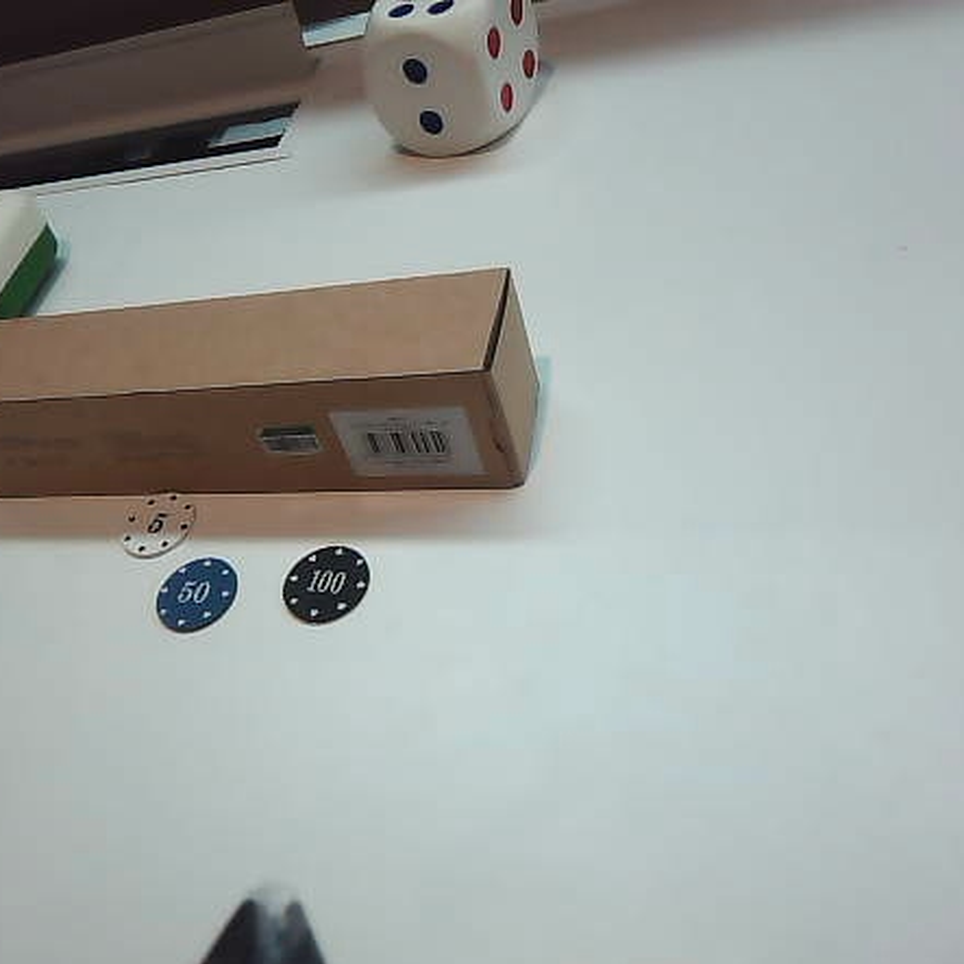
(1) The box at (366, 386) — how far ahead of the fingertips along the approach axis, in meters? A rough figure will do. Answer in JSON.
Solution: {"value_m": 0.31}
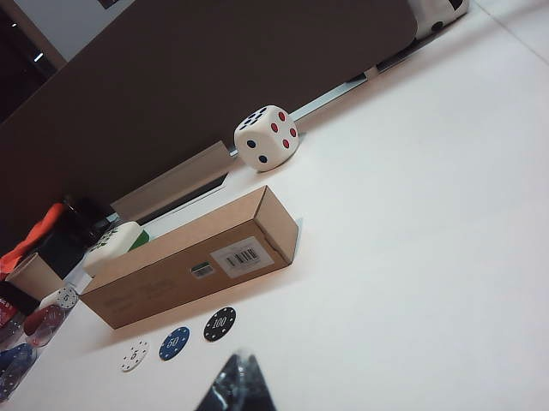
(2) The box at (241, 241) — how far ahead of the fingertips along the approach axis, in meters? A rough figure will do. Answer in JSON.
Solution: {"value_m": 0.26}
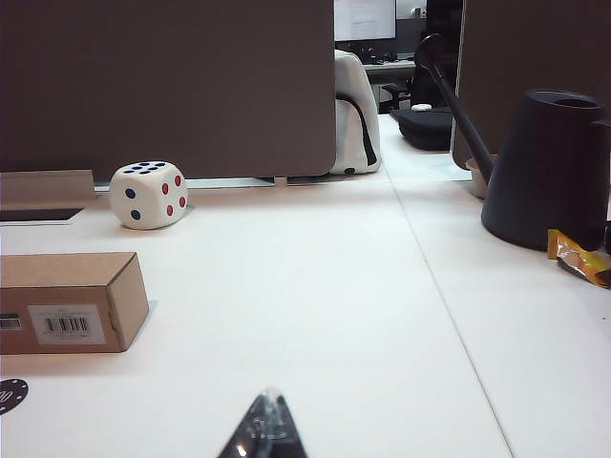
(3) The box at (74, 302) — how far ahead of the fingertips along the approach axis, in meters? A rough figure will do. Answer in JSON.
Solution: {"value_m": 0.21}
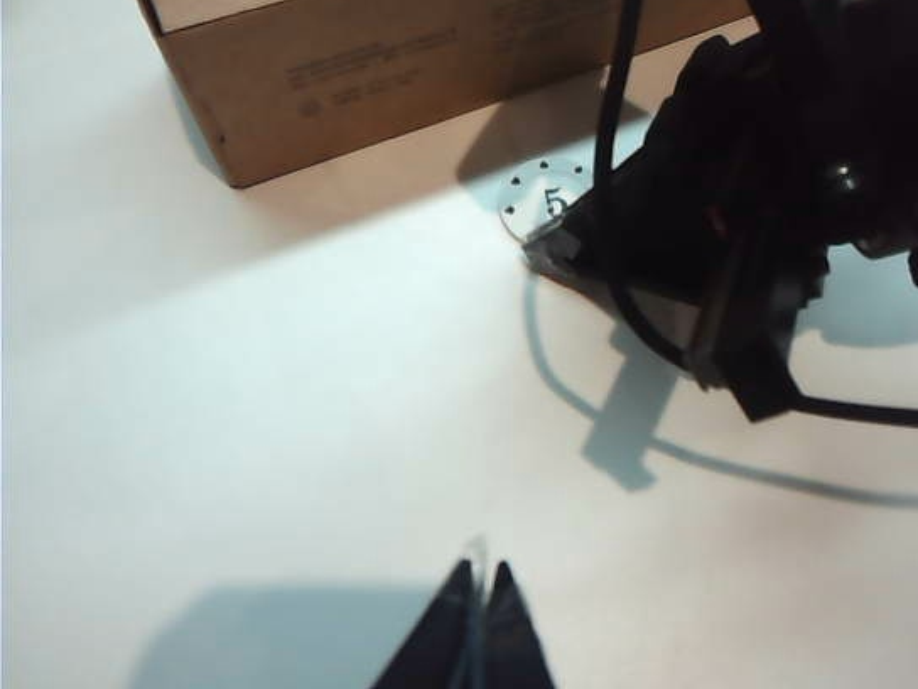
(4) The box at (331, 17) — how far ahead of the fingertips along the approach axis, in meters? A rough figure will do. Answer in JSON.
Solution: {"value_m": 0.16}
